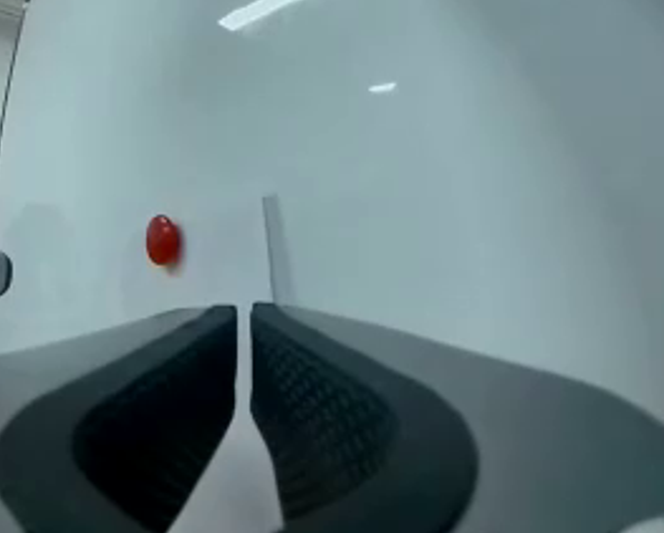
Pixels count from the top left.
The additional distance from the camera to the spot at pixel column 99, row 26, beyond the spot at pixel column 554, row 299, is 16.2 cm.
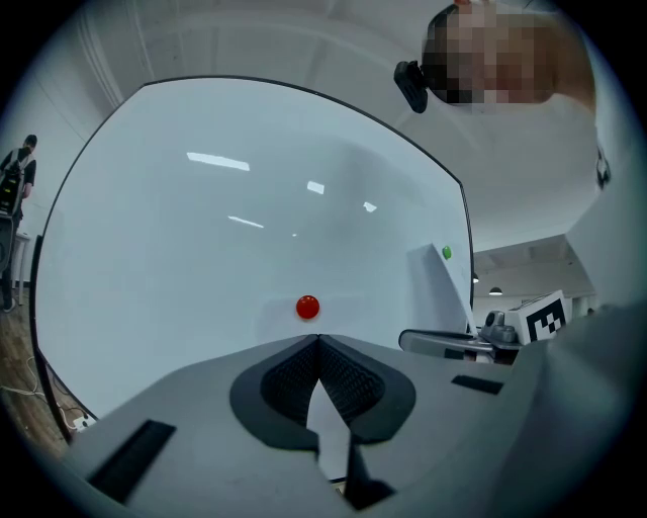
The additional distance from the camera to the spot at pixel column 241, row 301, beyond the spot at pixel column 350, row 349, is 8.4 cm.
